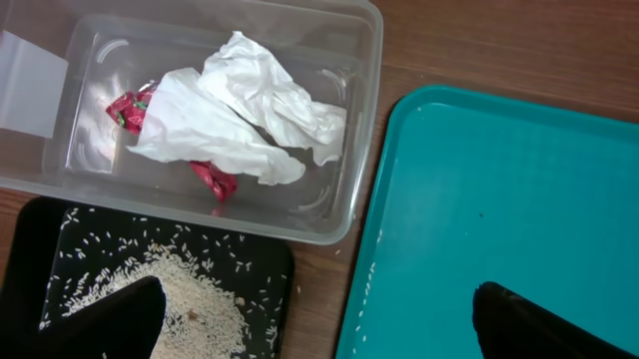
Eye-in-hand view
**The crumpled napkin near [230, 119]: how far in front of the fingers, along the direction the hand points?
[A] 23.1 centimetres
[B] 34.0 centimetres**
A

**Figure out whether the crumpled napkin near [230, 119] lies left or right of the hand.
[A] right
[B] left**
B

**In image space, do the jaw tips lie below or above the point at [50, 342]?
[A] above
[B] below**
A

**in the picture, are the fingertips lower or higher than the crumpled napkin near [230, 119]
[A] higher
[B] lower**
B

